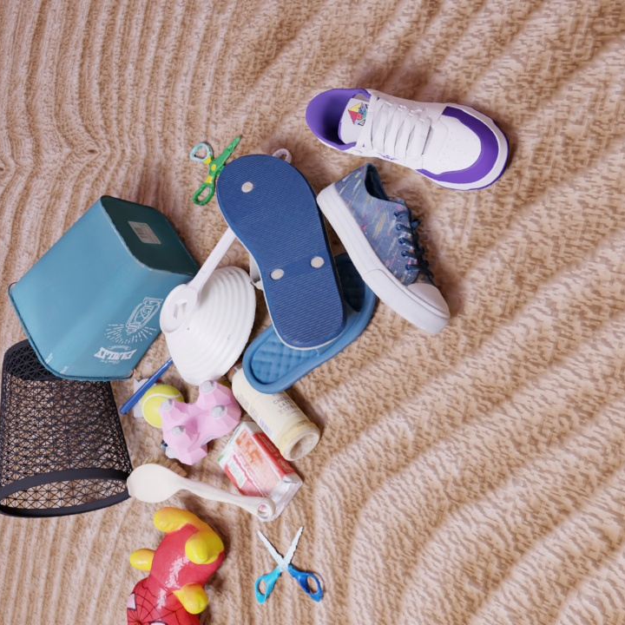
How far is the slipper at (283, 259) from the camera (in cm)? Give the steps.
Edge pixels: (246, 155), (331, 342)
True size parallel to the image plane: about 25.2 cm
Size in the image = sqrt((331 - 246)^2 + (342 - 155)^2) = 205 px
Focal length: about 800 px
Depth = focal length * true size / size in the image = 800 * 25.2 / 205 = 98.3 cm
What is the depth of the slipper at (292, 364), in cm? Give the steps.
Edge pixels: (362, 279), (254, 389)
True size parallel to the image plane: about 19.0 cm
Size in the image = sqrt((362 - 254)^2 + (389 - 279)^2) = 154 px
Depth = focal length * true size / size in the image = 800 * 19.0 / 154 = 98.7 cm
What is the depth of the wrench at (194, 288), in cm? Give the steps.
Edge pixels: (291, 154), (172, 313)
True size parallel to the image plane: about 26.4 cm
Size in the image = sqrt((291 - 172)^2 + (313 - 154)^2) = 199 px
Depth = focal length * true size / size in the image = 800 * 26.4 / 199 = 106.1 cm
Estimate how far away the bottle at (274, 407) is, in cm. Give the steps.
Edge pixels: (236, 365), (309, 452)
True size parallel to the image plane: about 14.8 cm
Size in the image = sqrt((309 - 236)^2 + (452 - 365)^2) = 114 px
Depth = focal length * true size / size in the image = 800 * 14.8 / 114 = 103.9 cm
